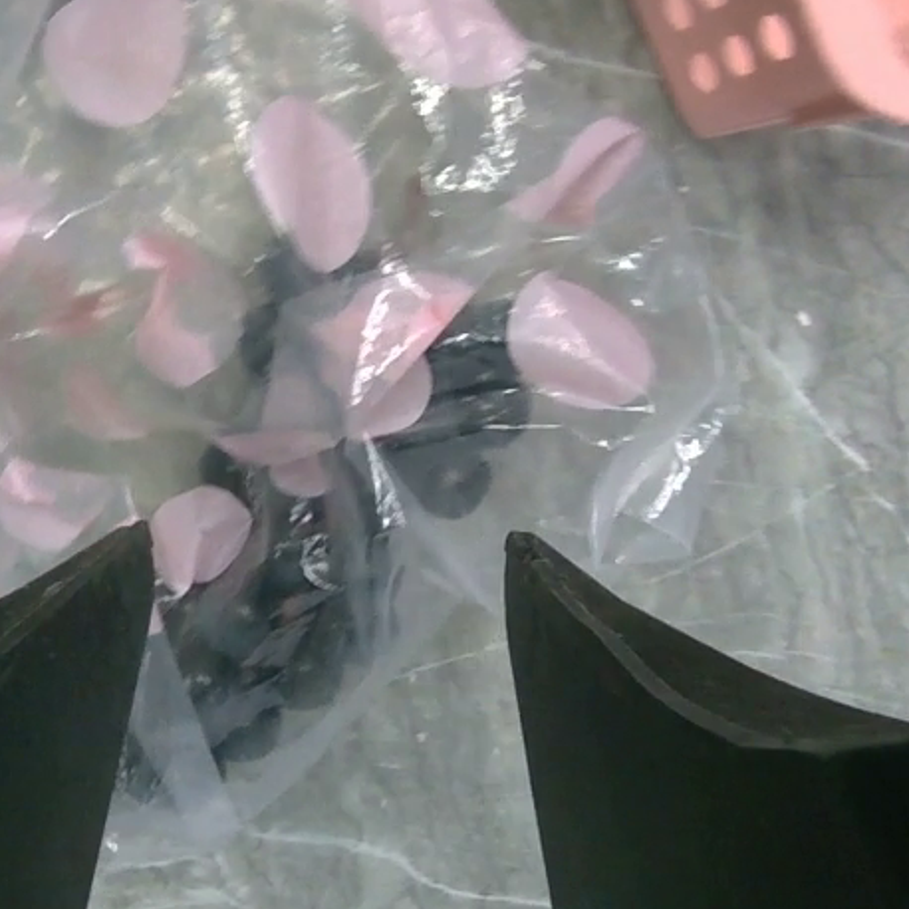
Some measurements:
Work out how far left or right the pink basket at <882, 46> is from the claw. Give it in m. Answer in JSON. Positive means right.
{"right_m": 0.088}
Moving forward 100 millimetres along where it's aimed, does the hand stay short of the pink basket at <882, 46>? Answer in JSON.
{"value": false}
